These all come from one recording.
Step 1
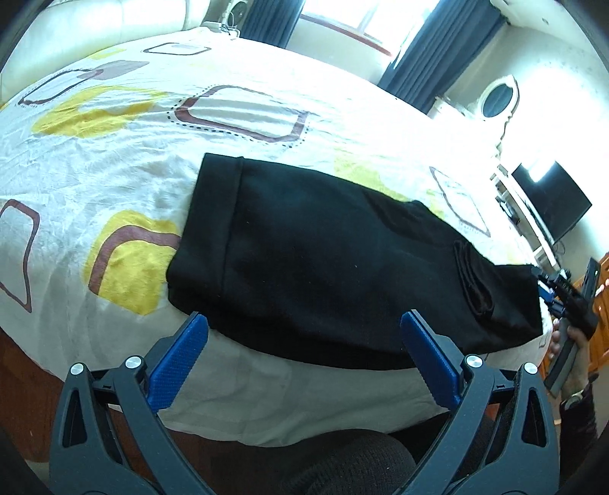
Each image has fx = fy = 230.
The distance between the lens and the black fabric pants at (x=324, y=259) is 18.9 centimeters.
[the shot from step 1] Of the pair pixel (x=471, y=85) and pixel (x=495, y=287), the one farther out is pixel (x=471, y=85).
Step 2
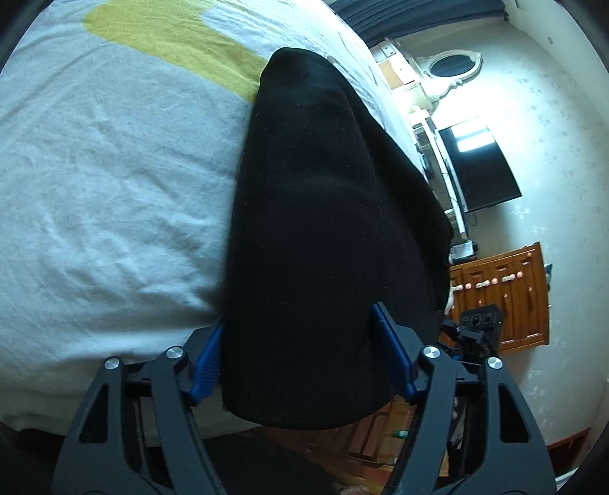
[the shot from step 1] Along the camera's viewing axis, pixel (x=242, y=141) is 28.2 centimeters out.
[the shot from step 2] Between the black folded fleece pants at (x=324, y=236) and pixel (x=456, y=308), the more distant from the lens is pixel (x=456, y=308).
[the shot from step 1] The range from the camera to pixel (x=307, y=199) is 21.4 centimeters.
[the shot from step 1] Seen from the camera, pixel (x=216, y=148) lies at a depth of 25.5 centimeters.
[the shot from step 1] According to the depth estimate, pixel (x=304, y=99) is 48.8 centimeters from the camera.
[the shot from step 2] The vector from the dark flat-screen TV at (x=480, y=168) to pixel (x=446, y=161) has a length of 31.0 centimeters.
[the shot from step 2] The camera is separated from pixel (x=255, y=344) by 8.7 centimeters.
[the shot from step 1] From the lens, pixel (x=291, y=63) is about 77.6 centimeters away.
